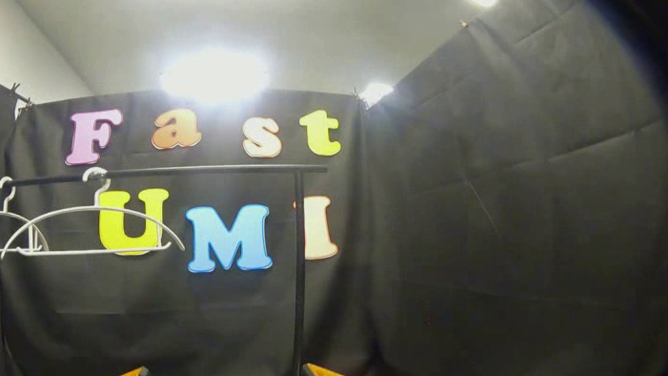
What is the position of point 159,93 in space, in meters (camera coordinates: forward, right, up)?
(1.255, -0.794, 0.566)

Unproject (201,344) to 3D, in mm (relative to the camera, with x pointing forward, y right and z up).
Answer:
(889, -446, -641)

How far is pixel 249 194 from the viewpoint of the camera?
124.7 cm

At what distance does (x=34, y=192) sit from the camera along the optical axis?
2.687ft

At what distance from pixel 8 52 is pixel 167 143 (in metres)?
1.923

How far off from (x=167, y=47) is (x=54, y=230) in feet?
7.836

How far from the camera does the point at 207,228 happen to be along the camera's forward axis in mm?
1121

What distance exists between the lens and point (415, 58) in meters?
3.085

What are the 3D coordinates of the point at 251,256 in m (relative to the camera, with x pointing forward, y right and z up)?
(1.152, -0.325, -0.308)

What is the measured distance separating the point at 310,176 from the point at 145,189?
0.725 meters

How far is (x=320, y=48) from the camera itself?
112.02 inches

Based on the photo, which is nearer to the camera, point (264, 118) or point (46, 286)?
point (46, 286)

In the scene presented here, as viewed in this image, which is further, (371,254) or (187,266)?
(371,254)

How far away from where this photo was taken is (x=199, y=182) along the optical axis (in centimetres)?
117.9

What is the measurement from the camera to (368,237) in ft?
4.392

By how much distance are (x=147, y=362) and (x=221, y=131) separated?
45.41 inches

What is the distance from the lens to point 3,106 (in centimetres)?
75.4

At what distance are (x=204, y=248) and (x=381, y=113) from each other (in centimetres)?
106.6

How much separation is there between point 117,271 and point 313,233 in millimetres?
817

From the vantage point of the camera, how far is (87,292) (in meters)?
0.767

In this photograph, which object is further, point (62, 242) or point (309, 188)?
point (309, 188)
